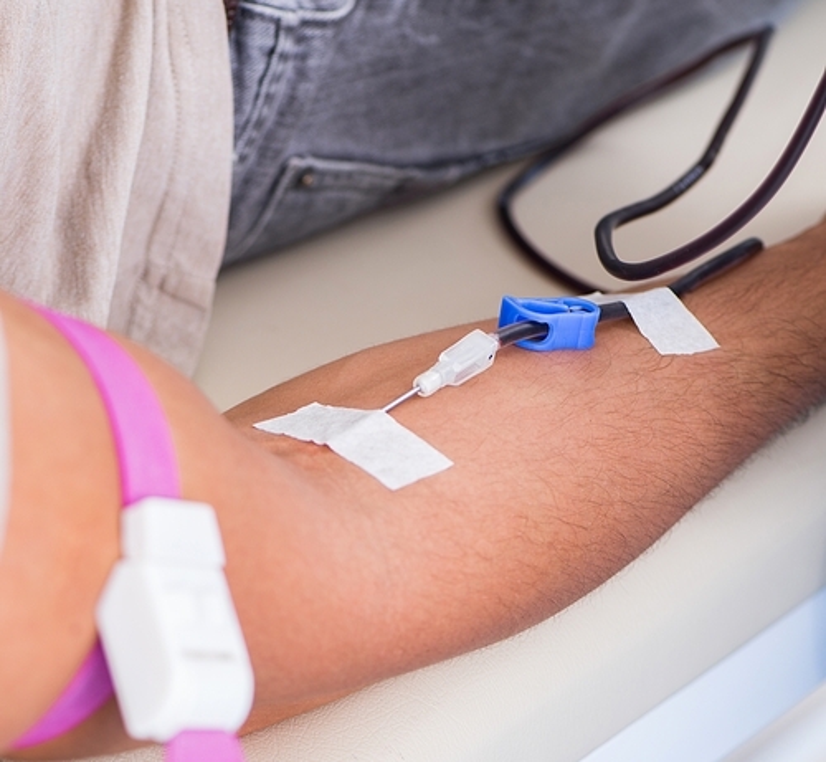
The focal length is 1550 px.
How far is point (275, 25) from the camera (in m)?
0.583
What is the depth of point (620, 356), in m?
0.536
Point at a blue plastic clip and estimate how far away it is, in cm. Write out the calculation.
Location: (557, 319)
Edges: (499, 313), (595, 328)
Span in pixels = √((595 - 499)² + (328 - 313)²) = 97 px
Physical span ≈ 3.3 cm
Distance from the camera = focal length · physical span / span in pixels = 1550 · 3.3 / 97 = 52.7 cm
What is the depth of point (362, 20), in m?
0.610
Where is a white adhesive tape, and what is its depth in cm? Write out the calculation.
Location: (364, 442)
Edges: (256, 423), (450, 466)
Span in pixels = √((450 - 256)² + (466 - 423)²) = 199 px
Physical span ≈ 6.0 cm
Distance from the camera = focal length · physical span / span in pixels = 1550 · 6.0 / 199 = 46.7 cm
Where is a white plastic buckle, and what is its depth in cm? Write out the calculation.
Location: (174, 625)
Edges: (159, 498), (185, 729)
Span in pixels = √((185 - 159)² + (729 - 498)²) = 232 px
Physical span ≈ 5.2 cm
Distance from the camera = focal length · physical span / span in pixels = 1550 · 5.2 / 232 = 34.7 cm
